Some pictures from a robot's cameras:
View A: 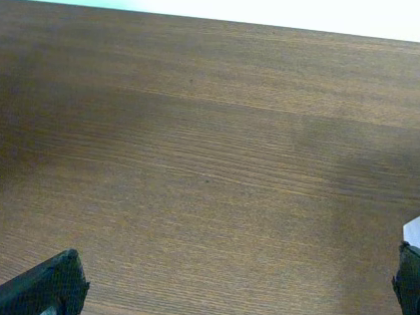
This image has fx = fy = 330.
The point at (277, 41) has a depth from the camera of 17.8 inches.
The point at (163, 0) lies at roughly 19.0 inches from the camera.
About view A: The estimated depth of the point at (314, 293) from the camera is 11.9 inches.
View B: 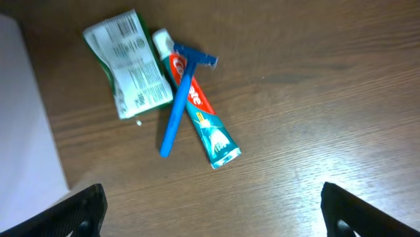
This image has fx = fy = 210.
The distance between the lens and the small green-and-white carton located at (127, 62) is 7.5 inches.
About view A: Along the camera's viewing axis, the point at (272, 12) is 17.8 inches out.
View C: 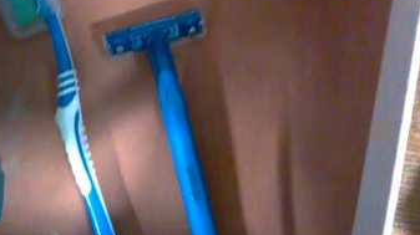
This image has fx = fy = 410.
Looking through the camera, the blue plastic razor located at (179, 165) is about 6.8 inches away.
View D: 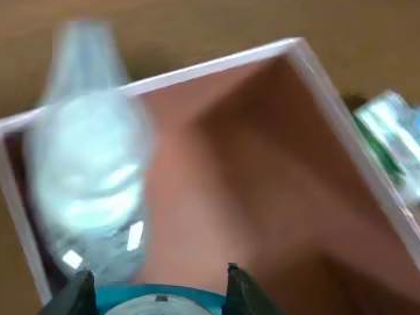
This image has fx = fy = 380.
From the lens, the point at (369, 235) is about 9.9 inches away.
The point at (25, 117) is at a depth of 7.1 inches.
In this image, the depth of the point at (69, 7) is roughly 12.6 inches.
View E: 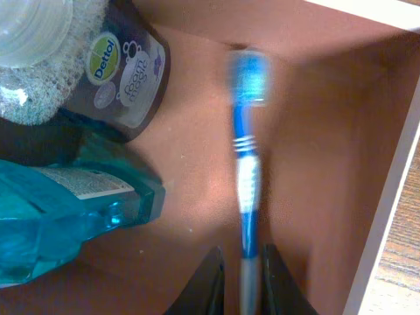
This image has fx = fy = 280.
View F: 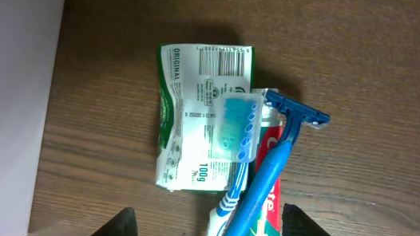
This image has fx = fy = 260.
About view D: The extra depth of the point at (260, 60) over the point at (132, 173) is 5.3 inches.
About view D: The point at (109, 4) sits 13.1 inches from the camera.
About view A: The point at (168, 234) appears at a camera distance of 13.6 inches.
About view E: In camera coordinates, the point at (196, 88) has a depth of 8.4 inches.
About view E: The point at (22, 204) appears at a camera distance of 3.8 inches.
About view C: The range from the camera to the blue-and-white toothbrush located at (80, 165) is 6.6 inches.
